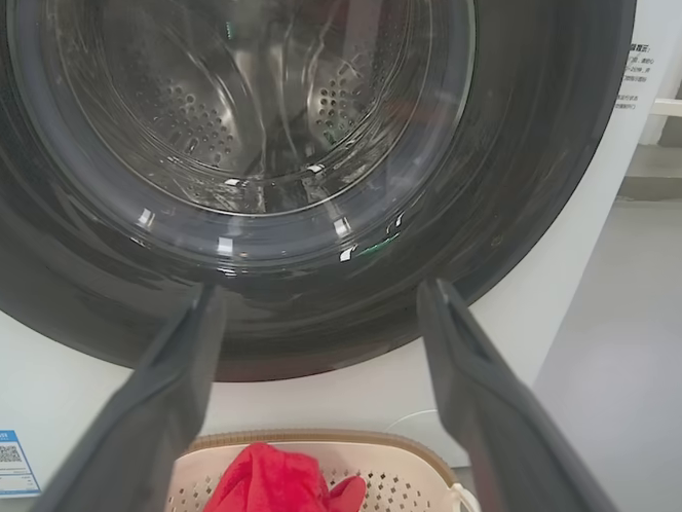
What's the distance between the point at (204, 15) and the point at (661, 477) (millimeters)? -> 727mm.
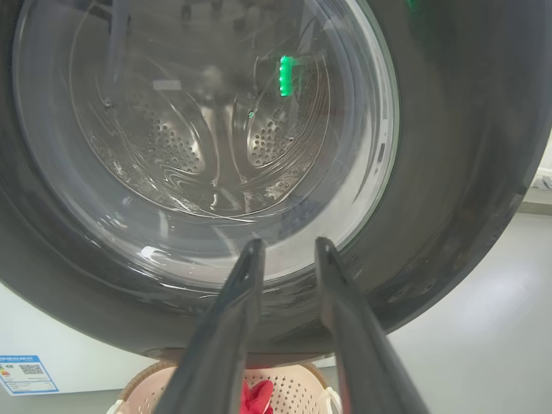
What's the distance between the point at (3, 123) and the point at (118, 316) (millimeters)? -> 203mm.
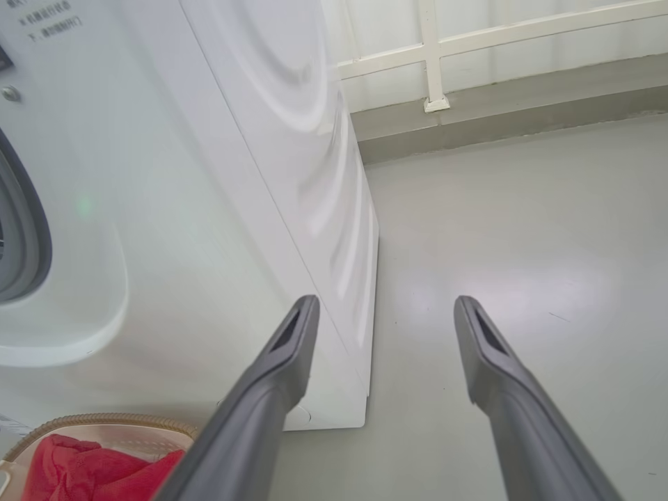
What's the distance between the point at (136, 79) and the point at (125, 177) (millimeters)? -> 59mm.
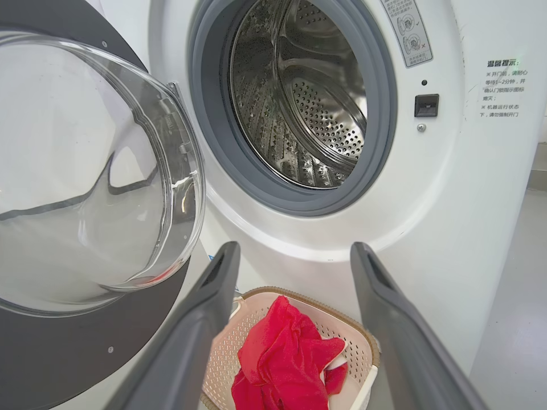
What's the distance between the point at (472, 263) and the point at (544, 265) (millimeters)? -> 500mm.
